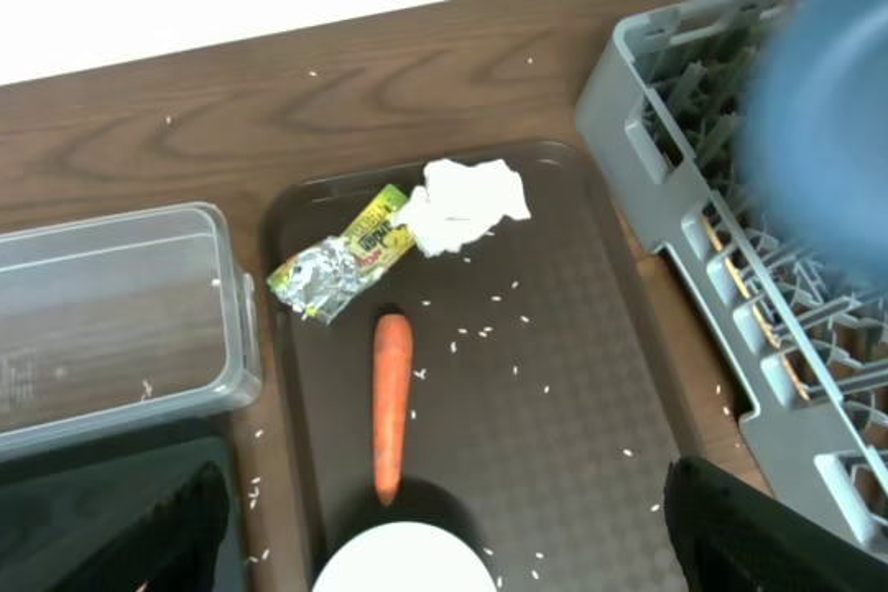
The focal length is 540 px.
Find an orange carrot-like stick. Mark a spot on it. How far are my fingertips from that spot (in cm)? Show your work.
Where the fingertips would meet: at (442, 485), depth ≈ 9.5 cm
Orange carrot-like stick: at (395, 344), depth ≈ 39.7 cm
Forward = object depth - fingertip depth = 39.7 - 9.5 = 30.2 cm
Right of the fingertips ≈ -3.8 cm
Down from the fingertips ≈ 0.2 cm
Distance = sqrt(forward^2 + right^2 + down^2) = sqrt(30.2^2 + (-3.8)^2 + 0.2^2) = 30.4 cm
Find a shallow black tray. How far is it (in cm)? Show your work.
Pixel: (522, 476)
Edge pixels: (288, 414), (665, 357)
Span in pixels = sqrt((665 - 288)^2 + (414 - 357)^2) = 381 px
Real span ≈ 30.2 cm
Distance from the camera = focal length * real span / span in pixels = 540 * 30.2 / 381 = 42.8 cm
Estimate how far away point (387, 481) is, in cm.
37.8
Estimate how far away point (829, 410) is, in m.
0.337
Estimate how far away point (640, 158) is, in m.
0.436
